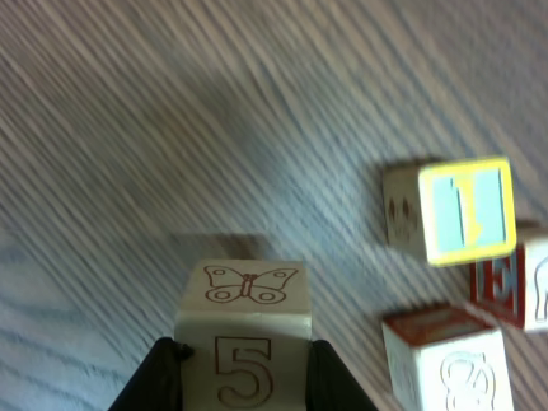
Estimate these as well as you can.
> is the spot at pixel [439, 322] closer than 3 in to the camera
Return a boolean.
false
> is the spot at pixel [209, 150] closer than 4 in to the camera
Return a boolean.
false
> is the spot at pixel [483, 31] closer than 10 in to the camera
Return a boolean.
true
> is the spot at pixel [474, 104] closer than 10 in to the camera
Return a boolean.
true
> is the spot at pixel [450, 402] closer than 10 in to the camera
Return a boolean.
true
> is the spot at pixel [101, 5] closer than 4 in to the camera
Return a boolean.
false
